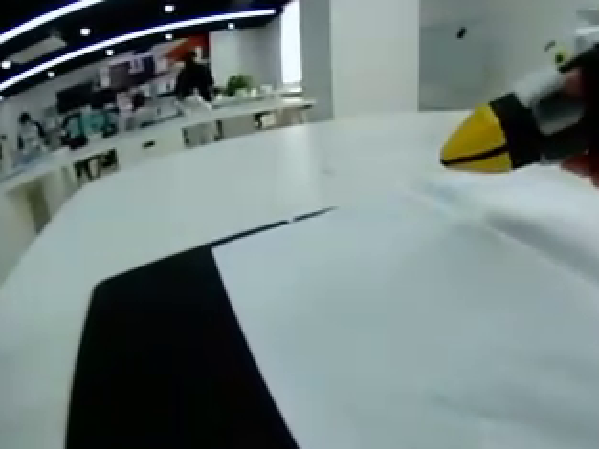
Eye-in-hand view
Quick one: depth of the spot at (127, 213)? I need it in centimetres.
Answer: around 53.0 cm
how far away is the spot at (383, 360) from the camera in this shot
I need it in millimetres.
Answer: around 169 mm
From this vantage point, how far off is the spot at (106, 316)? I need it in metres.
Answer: around 0.266 m
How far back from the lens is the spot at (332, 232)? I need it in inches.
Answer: around 12.5 in
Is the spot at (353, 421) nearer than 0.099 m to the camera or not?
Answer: no
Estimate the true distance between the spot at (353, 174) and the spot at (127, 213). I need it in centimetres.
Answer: around 31.1 cm
